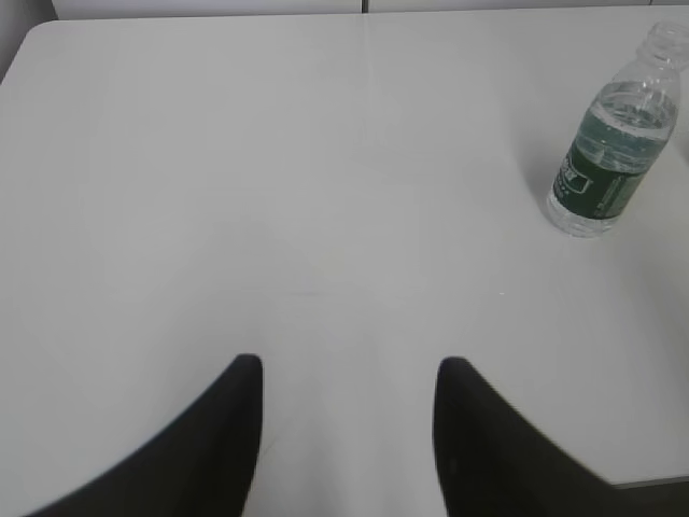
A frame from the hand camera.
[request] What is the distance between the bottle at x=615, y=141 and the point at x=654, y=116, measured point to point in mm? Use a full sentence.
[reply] The vector from the bottle at x=615, y=141 to the point at x=654, y=116 has a length of 28 mm.
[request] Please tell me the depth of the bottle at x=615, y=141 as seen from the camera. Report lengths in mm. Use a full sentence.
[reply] The z-distance from the camera to the bottle at x=615, y=141 is 378 mm.
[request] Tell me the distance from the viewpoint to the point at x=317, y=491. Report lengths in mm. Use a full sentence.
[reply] Along the camera's viewing axis, the point at x=317, y=491 is 323 mm out.
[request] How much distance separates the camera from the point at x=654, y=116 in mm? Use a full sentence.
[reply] The range from the camera to the point at x=654, y=116 is 362 mm.
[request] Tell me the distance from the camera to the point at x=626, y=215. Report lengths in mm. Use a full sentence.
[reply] The estimated depth of the point at x=626, y=215 from the camera is 473 mm.
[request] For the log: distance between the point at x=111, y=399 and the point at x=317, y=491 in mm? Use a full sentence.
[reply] The distance separating the point at x=111, y=399 and the point at x=317, y=491 is roughly 152 mm.
